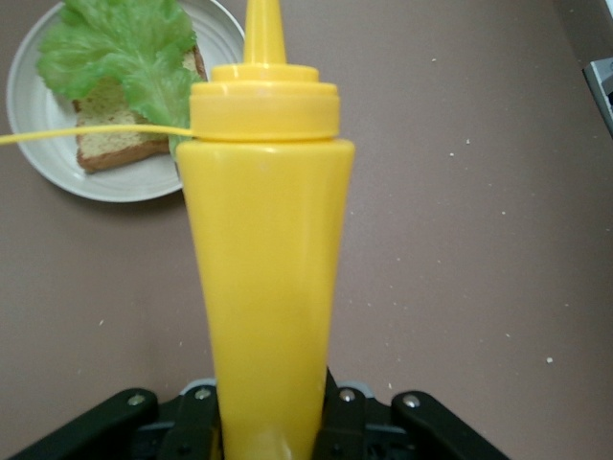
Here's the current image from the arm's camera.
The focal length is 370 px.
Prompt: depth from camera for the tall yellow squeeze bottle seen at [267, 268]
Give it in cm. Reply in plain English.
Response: Around 7.3 centimetres.

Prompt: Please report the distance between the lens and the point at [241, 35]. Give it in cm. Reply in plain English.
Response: Maybe 30.7 centimetres.

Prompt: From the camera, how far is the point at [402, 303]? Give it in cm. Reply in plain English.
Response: Estimated at 29.3 centimetres.

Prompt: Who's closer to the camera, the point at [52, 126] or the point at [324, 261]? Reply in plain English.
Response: Looks like the point at [324, 261].

